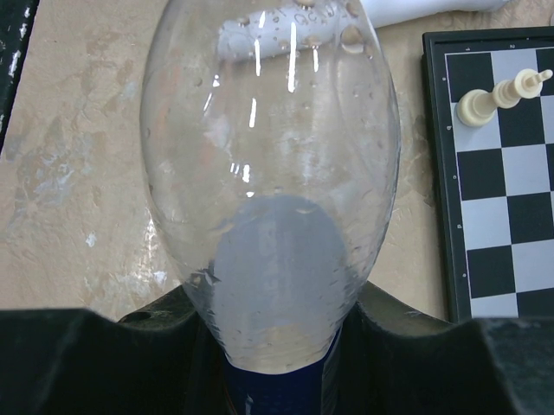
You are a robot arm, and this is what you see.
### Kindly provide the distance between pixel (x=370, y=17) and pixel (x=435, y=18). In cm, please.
Approx. 6.8 cm.

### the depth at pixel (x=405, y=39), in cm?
Approx. 25.9 cm.

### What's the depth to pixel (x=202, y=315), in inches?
Approx. 3.0 in.

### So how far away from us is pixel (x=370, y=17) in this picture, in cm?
Approx. 22.9 cm.

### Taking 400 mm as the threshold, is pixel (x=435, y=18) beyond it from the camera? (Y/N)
N.

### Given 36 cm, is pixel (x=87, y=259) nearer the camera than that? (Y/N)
Y.

